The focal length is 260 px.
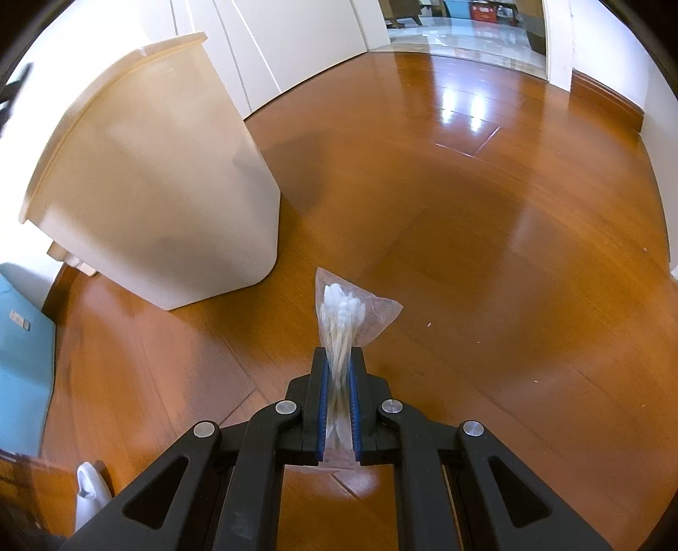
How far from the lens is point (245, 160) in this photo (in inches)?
9.22

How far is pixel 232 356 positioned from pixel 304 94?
0.68 m

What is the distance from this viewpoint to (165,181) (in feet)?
0.47

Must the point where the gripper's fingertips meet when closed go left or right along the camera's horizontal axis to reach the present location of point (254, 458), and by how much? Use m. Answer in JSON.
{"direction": "left", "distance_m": 0.022}

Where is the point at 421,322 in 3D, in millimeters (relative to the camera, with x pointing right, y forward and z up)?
(68, 204, -25)

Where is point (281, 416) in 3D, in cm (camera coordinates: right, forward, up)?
(-1.7, 7.4, -3.9)

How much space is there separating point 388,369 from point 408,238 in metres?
0.13

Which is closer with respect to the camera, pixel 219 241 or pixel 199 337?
pixel 219 241

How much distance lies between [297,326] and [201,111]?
0.696 feet

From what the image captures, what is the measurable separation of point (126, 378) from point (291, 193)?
362 mm

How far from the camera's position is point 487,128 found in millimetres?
300

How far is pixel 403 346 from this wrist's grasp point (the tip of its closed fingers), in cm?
8.7

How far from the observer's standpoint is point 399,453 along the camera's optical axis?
0.199 ft

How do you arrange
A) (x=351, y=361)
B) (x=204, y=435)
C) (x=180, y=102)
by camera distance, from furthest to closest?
(x=180, y=102), (x=351, y=361), (x=204, y=435)

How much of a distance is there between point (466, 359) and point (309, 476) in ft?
0.50

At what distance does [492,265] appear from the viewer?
0.676 feet

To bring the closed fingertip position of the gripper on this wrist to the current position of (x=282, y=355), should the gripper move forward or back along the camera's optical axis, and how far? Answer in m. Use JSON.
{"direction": "forward", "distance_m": 0.096}

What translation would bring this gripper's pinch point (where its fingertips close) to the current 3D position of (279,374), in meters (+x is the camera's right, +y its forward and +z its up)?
(-0.051, 0.087, -0.037)

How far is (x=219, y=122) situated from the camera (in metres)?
0.19

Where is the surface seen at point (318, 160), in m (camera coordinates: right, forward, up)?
(-0.027, 0.355, 0.195)

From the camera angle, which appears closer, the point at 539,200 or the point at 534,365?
the point at 534,365

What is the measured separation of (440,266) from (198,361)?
0.26 metres

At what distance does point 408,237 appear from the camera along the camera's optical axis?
245 mm

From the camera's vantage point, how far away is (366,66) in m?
0.60

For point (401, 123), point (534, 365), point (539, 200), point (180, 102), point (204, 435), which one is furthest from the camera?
point (401, 123)

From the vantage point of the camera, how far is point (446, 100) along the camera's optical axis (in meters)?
0.37

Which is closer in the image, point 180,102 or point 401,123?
point 180,102
